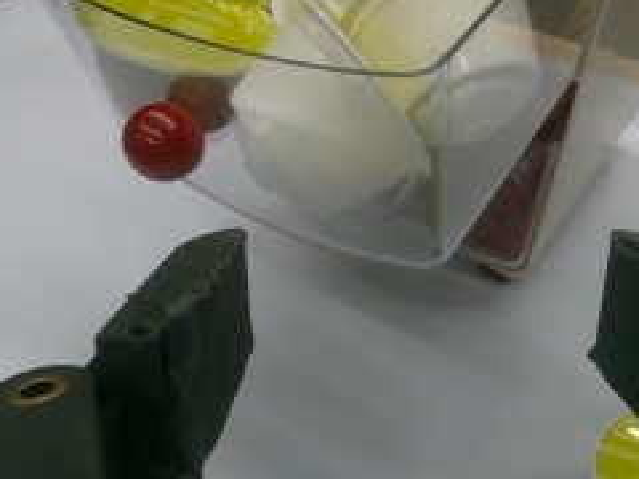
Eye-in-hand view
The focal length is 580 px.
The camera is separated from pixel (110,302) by 9.7 inches.
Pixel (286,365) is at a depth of 8.6 inches.
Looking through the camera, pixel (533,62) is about 5.3 inches away.
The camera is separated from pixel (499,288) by 9.5 inches.
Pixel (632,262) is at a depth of 3.3 inches.
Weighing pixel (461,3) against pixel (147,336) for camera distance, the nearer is pixel (147,336).
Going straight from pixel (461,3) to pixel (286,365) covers 5.6 inches.
